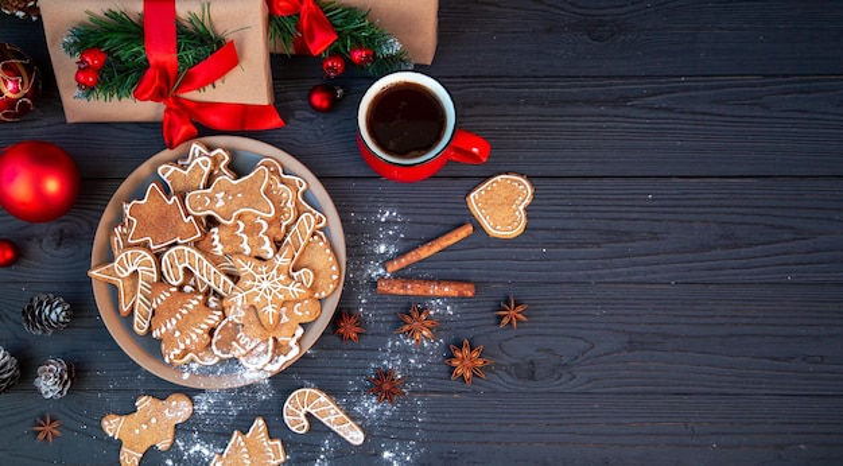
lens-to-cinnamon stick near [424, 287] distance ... 33.4 in
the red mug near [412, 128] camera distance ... 31.9 in
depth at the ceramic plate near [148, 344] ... 32.6 in
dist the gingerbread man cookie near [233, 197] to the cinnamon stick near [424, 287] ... 7.5 in
